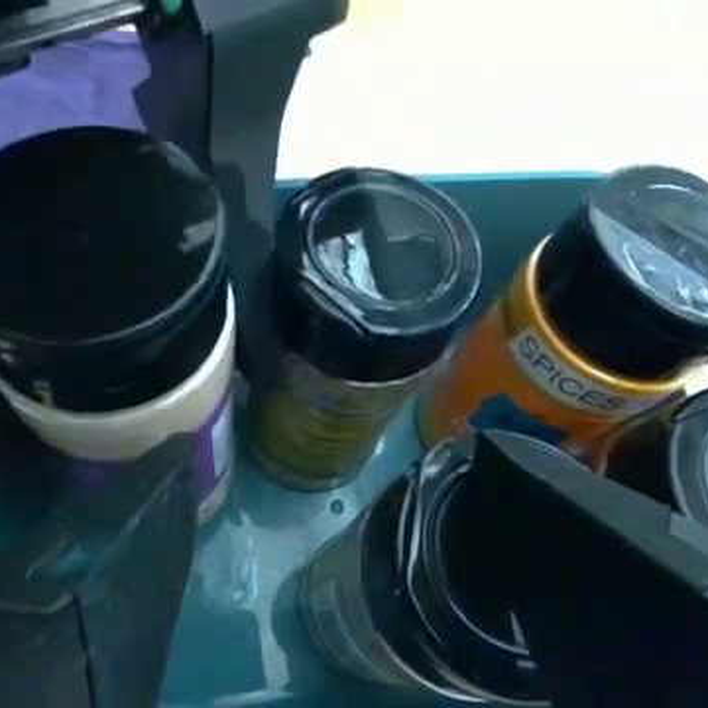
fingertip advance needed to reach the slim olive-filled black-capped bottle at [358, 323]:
2.2cm
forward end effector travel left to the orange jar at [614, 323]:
3.3cm
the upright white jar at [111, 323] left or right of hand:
left
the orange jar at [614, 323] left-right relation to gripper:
right
